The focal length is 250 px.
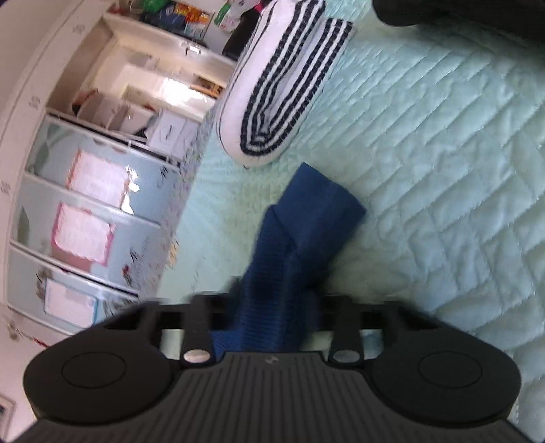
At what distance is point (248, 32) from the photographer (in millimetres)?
1247

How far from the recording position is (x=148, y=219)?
210.1 cm

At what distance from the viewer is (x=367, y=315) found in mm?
80

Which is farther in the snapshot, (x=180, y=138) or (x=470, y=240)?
(x=180, y=138)

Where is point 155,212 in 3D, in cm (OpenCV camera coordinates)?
(-106.7, -8.6, 212.3)

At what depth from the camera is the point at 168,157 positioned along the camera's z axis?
2.090m

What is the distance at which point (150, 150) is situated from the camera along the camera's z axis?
2011 millimetres

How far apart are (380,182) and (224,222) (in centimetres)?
24.0

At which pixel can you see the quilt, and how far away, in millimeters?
[443, 170], 90 millimeters

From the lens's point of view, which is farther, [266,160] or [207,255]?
[207,255]

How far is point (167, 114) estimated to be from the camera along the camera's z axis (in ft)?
6.506

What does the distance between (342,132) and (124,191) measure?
89.71 inches

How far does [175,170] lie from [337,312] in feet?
7.620

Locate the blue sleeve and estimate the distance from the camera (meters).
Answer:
(307,232), 0.130 meters

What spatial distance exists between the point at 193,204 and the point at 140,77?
2.898 m

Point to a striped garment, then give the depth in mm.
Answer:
(273, 85), 205 mm

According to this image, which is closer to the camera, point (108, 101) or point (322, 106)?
point (322, 106)

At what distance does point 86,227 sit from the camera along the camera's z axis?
183.6 centimetres

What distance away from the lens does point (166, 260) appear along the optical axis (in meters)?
0.756

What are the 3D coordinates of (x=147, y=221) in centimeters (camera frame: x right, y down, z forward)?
(-113.7, -1.0, 209.7)
